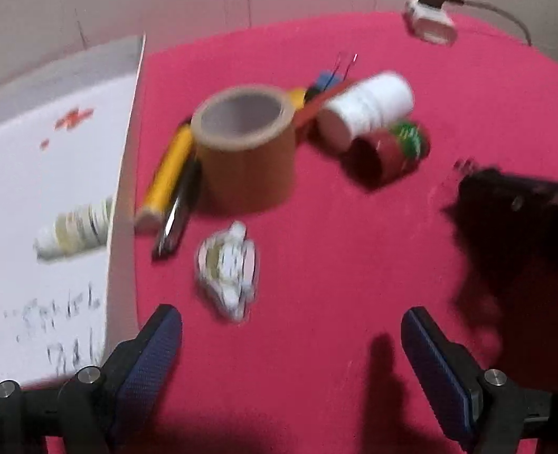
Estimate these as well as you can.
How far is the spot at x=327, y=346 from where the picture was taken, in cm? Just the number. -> 12.2
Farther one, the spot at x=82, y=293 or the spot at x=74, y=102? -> spot at x=74, y=102
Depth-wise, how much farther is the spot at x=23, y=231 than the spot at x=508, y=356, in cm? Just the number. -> 4.9
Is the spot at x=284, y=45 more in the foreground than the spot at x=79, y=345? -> no
